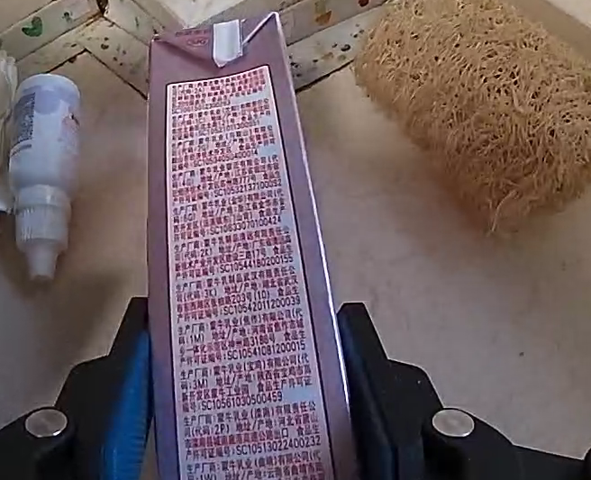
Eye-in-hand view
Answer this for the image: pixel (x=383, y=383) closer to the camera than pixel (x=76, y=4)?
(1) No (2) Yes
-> 2
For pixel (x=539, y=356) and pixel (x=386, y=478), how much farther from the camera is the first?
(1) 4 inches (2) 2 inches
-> 1
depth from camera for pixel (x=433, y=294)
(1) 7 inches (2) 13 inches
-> 1
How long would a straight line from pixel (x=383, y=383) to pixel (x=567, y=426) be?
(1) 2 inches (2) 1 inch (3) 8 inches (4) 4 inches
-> 4
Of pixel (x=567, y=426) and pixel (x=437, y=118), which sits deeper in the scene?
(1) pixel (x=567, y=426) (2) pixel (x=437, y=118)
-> 2
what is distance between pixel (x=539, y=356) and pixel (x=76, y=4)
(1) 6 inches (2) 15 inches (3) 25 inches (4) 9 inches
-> 4
